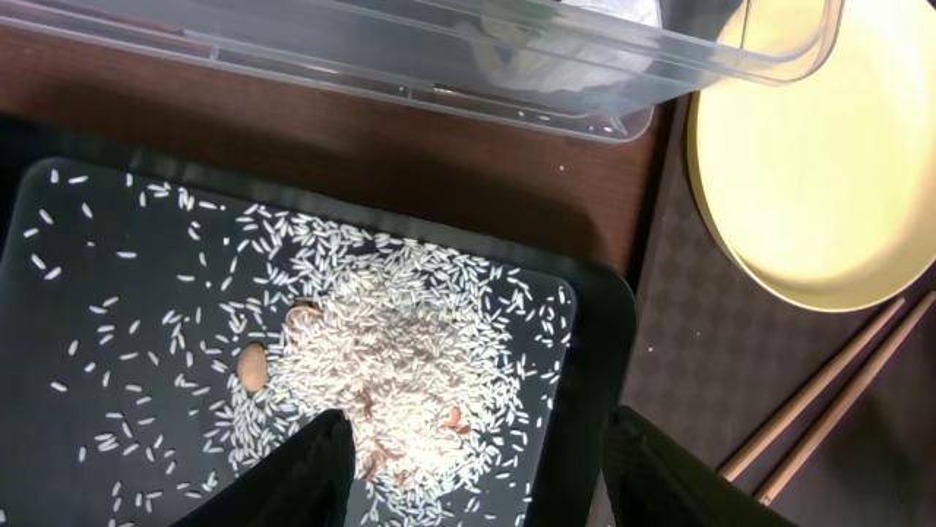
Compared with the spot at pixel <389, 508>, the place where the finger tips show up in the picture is higher.
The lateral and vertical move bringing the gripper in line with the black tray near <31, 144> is 17 cm to the left and 3 cm up.
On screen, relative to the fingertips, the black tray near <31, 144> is higher.
